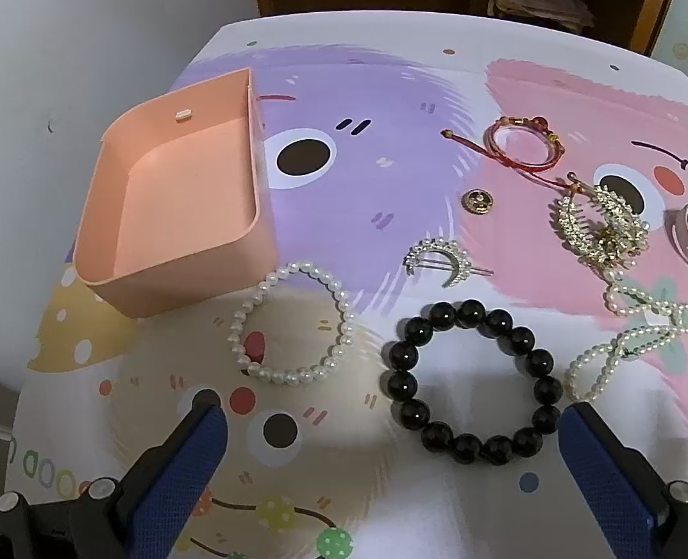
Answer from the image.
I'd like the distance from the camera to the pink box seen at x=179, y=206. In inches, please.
10.8in or so.

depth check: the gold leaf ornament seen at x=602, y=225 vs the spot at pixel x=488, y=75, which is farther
The spot at pixel x=488, y=75, by depth.

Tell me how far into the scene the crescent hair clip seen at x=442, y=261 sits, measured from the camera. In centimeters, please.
Close to 23.0cm.

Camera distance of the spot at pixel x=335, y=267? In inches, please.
The depth is 9.3in.

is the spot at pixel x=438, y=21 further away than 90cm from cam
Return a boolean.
False

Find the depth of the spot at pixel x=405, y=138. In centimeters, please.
It's 28.8cm away.

